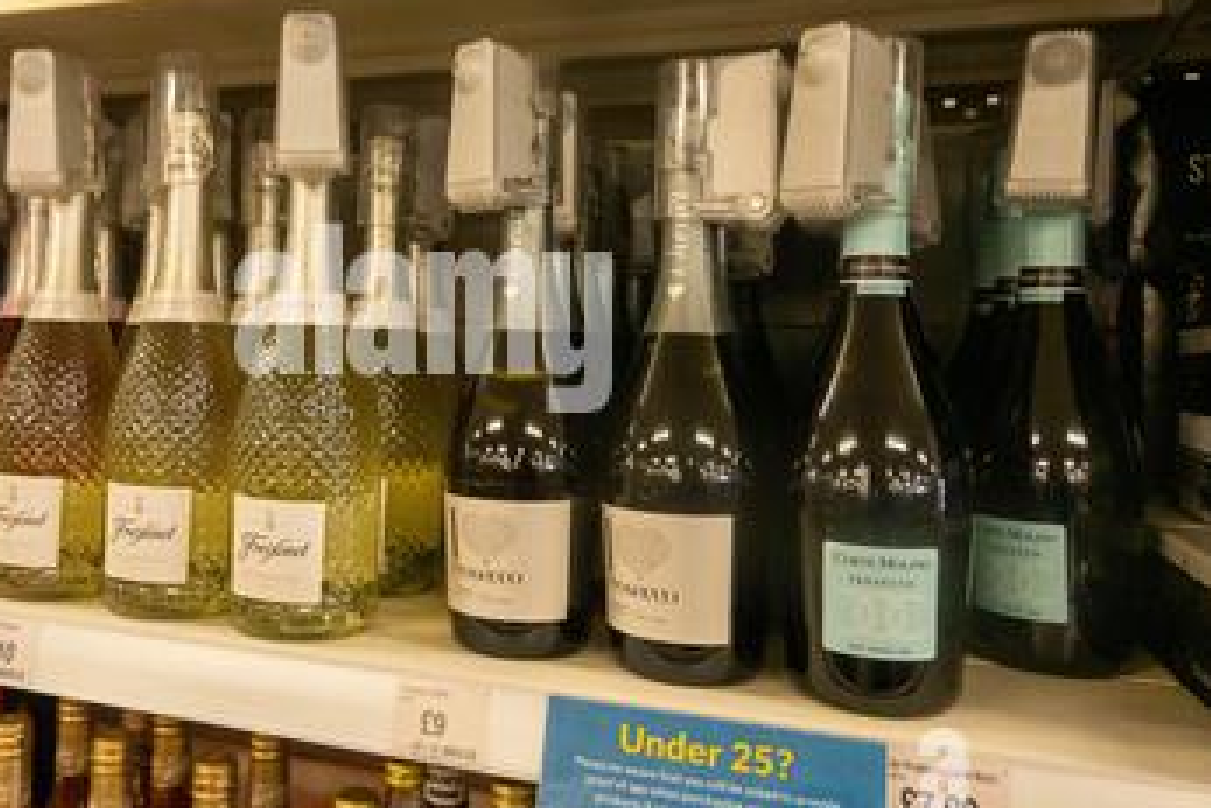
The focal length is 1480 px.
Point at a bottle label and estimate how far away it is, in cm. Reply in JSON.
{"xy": [670, 575], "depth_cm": 72.5}
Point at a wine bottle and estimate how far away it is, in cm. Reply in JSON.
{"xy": [883, 470], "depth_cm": 70.6}
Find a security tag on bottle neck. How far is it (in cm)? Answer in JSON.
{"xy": [838, 124], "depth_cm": 68.2}
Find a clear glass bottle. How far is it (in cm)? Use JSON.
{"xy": [176, 386], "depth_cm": 92.0}
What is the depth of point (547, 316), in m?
0.844
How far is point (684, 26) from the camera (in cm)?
95.2
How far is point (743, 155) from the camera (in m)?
0.722
